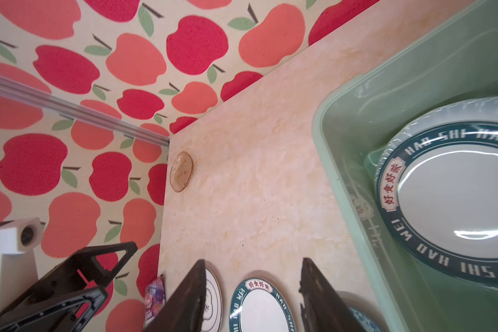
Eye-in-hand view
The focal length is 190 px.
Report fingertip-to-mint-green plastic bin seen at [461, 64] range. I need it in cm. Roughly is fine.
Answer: 31
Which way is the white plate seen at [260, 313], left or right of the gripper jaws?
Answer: right
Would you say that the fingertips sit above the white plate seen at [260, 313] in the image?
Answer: yes
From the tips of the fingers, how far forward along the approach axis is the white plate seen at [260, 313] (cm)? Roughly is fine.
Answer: 18
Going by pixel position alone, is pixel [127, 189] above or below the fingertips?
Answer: above
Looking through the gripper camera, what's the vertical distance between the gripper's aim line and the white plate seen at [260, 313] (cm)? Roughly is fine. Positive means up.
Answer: -38
